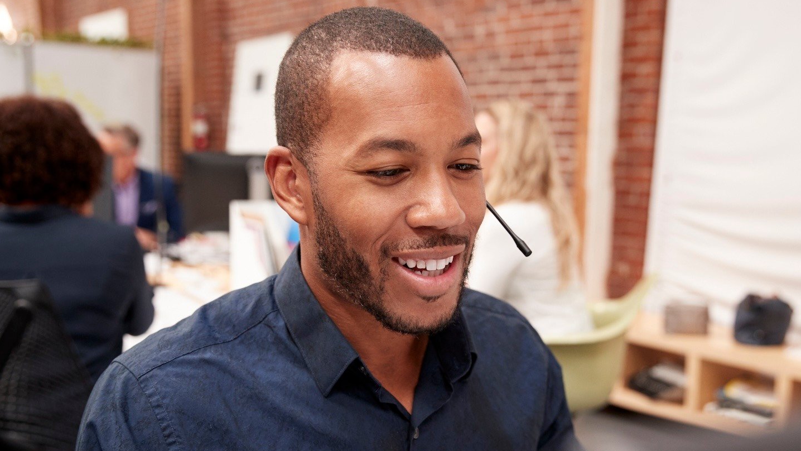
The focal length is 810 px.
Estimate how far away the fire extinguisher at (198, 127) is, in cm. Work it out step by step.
Edge pixels: (198, 104), (201, 151)
Actual size ≈ 40.3 cm
Apparent size = sqrt((201 - 198)^2 + (151 - 104)^2) = 47 px
Depth = focal length * actual size / apparent size = 810 * 40.3 / 47 = 694.5 cm
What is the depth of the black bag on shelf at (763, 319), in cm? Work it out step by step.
Edge pixels: (734, 318), (791, 318)
Actual size ≈ 23.4 cm
Apparent size = 791 - 734 = 57 px
Depth = focal length * actual size / apparent size = 810 * 23.4 / 57 = 332.5 cm
